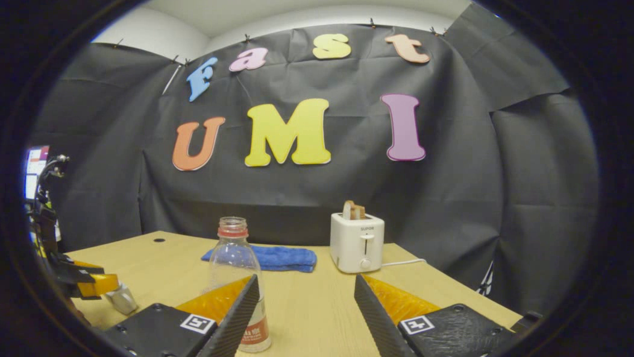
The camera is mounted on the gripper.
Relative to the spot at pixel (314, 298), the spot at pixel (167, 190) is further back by 50.2 cm.
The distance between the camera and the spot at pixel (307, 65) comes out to 83.5 cm.
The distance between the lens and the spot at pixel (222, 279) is 14.9 cm.
